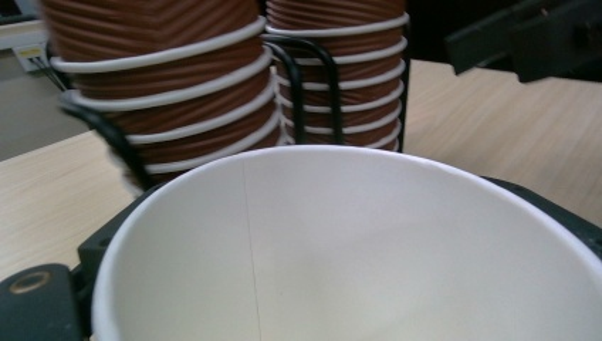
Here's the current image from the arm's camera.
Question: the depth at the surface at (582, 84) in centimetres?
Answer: 38.8 cm

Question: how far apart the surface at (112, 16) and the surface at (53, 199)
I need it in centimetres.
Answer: 28.6 cm

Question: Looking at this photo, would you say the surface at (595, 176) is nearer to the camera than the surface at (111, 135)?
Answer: Nope

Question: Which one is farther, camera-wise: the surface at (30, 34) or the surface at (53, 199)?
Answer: The surface at (30, 34)

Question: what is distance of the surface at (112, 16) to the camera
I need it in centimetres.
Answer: 9.7 cm

